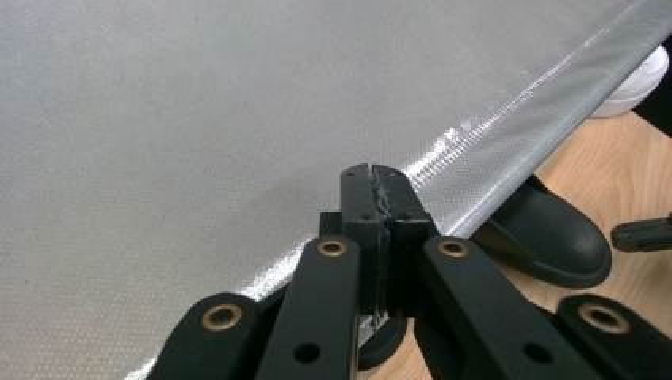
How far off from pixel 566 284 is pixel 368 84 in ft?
0.86

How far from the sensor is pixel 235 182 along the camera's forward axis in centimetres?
18.1

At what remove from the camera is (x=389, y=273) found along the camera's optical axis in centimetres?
8.9

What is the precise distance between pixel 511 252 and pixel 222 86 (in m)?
0.28

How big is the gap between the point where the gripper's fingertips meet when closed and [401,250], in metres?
0.03

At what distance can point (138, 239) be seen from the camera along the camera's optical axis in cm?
16.1

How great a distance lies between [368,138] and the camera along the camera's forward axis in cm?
20.2

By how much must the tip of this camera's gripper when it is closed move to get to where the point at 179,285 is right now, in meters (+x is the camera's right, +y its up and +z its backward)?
(-0.078, -0.040, -0.037)

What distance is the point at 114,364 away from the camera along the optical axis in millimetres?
121

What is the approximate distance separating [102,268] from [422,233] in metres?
0.14

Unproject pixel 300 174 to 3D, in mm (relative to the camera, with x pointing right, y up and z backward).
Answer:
(-19, 8, -187)

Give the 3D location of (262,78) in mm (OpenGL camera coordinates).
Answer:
(-46, 70, -215)

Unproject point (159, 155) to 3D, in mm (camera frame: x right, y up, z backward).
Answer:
(-94, 18, -183)

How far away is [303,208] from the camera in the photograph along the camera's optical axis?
17.8 centimetres

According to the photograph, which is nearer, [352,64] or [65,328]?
[65,328]

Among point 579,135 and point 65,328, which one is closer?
point 65,328

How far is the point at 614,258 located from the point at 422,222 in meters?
0.38

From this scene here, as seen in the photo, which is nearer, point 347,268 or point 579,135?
point 347,268

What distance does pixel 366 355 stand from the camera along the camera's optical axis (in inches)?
9.36

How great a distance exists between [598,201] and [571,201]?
0.04 metres

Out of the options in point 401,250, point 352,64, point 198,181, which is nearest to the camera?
point 401,250

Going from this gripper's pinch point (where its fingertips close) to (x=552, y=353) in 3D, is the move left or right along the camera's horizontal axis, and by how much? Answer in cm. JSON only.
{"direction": "right", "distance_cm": 2.2}

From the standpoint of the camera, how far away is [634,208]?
0.39m

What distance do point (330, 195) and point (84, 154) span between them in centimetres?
13.0

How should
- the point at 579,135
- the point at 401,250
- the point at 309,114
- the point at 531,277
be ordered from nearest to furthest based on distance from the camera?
the point at 401,250
the point at 309,114
the point at 531,277
the point at 579,135

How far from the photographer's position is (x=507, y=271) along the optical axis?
0.33 metres

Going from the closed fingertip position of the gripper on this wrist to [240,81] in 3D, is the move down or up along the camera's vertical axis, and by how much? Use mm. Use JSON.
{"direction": "up", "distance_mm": 69}
